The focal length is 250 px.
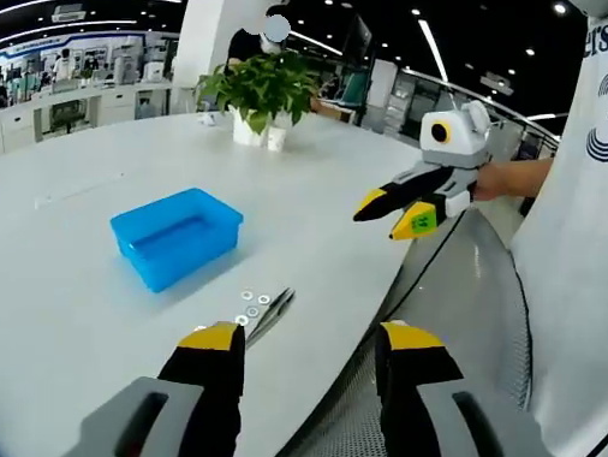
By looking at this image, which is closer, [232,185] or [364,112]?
[232,185]

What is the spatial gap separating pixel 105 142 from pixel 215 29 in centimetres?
269.7

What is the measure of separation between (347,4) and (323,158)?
13.802 ft

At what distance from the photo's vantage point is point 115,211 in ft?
1.217

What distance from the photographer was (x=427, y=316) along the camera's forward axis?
27.4cm

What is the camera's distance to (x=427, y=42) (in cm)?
350.2

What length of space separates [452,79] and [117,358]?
21.604ft

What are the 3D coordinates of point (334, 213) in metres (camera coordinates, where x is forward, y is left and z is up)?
(0.537, -0.065, 0.032)

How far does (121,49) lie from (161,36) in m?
0.938

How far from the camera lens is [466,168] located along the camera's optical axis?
0.236 metres

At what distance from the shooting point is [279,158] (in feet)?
2.503

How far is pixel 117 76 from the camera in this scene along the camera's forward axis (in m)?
2.135

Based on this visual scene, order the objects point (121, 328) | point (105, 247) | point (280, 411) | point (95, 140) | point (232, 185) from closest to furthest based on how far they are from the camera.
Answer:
1. point (280, 411)
2. point (121, 328)
3. point (105, 247)
4. point (232, 185)
5. point (95, 140)

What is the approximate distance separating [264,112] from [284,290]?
57.9 cm

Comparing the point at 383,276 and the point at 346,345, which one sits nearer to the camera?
the point at 346,345

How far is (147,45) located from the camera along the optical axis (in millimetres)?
3532

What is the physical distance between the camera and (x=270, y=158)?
0.746m

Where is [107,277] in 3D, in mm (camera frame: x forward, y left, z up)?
(259, 260, -69)

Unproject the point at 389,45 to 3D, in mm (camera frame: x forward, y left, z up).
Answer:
(4236, -1868, 3957)

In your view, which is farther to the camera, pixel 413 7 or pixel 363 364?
pixel 413 7

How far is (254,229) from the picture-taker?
42.8 centimetres

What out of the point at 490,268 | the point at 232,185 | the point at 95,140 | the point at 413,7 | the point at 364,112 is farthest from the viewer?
the point at 413,7

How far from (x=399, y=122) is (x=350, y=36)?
4.770 m
